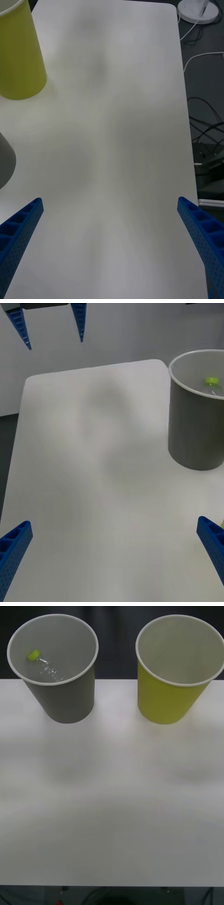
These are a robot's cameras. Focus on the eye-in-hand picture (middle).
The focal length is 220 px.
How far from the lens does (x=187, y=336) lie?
1.845 m

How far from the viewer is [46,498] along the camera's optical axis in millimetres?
533

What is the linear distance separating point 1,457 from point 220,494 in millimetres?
1637

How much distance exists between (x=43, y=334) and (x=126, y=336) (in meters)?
0.615

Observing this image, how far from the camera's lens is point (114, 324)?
1.660 metres

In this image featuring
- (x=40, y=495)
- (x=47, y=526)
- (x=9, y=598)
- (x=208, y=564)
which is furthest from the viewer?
(x=40, y=495)

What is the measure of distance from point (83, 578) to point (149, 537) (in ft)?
0.502

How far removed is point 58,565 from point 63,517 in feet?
0.338

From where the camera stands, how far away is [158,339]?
1810mm

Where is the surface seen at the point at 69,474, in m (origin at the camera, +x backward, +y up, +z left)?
(-0.582, -0.058, 0.110)

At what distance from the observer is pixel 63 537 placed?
462 mm

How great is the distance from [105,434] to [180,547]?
0.386 m

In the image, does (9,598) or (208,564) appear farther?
(208,564)

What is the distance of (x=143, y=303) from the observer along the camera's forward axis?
1599 millimetres

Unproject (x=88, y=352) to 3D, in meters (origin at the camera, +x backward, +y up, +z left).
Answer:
(-1.768, 0.784, 0.181)

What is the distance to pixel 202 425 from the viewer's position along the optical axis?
453 millimetres

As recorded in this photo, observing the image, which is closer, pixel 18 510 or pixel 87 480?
pixel 18 510

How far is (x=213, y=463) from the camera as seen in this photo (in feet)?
1.793

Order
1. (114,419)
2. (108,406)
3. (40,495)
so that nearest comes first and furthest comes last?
(40,495), (114,419), (108,406)

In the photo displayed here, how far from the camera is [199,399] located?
0.412 meters

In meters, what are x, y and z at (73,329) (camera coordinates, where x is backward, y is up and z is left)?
(-1.631, 0.882, 0.277)

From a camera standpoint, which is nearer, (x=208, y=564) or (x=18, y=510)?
(x=208, y=564)

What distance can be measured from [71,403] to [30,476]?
13.32 inches
